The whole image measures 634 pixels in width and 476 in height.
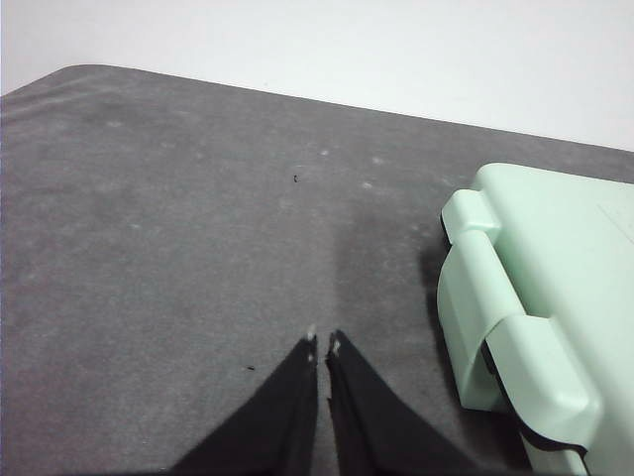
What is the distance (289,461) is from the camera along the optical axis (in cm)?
7.9

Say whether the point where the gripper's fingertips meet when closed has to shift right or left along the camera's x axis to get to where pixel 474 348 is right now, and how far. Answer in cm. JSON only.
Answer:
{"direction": "right", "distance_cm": 7.4}

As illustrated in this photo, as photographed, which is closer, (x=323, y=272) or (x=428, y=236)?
(x=323, y=272)

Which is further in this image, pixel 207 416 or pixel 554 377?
pixel 207 416

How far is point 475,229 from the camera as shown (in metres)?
0.276

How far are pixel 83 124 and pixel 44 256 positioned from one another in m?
0.238

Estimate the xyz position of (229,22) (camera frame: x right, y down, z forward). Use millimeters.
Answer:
(-133, -302, 632)

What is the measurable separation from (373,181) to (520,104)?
13.93 inches

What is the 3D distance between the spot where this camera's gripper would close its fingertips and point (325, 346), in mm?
159

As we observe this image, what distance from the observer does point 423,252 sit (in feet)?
1.249

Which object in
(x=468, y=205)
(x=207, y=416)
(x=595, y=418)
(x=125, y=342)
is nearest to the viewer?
(x=595, y=418)

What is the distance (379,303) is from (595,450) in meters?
0.164

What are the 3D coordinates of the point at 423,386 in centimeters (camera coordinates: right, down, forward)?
(5.8, 8.6, 26.3)

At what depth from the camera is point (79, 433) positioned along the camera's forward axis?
209mm

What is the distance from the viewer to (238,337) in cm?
27.1

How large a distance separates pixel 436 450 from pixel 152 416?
0.190 m

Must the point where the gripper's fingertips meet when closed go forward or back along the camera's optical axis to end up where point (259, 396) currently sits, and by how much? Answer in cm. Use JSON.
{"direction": "back", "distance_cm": 3.6}

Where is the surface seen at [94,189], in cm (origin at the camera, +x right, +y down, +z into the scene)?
(-19.4, -4.1, 38.1)

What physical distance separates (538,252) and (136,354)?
22.5 centimetres

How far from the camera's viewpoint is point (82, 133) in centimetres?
46.8

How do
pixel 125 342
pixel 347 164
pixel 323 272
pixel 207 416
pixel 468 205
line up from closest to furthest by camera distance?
pixel 207 416
pixel 125 342
pixel 468 205
pixel 323 272
pixel 347 164

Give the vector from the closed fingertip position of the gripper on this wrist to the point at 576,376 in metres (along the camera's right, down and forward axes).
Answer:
(0.099, 0.025, 0.057)

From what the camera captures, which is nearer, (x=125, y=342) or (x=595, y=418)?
(x=595, y=418)

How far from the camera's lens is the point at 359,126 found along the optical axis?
0.624 meters

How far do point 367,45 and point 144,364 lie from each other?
0.553 m

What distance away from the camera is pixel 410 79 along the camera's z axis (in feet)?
2.207

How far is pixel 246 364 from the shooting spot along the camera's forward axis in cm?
25.5
